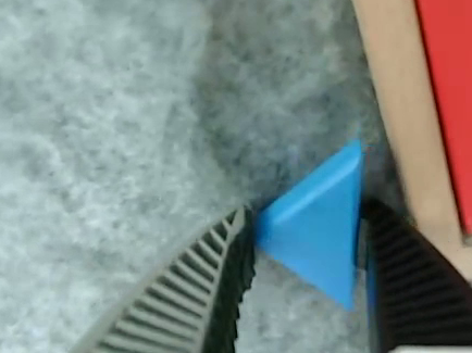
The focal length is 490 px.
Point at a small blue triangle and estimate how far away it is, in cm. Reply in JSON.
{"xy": [314, 222], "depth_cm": 11.4}
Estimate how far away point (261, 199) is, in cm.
12.4
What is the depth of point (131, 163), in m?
0.118
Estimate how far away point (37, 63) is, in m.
0.105
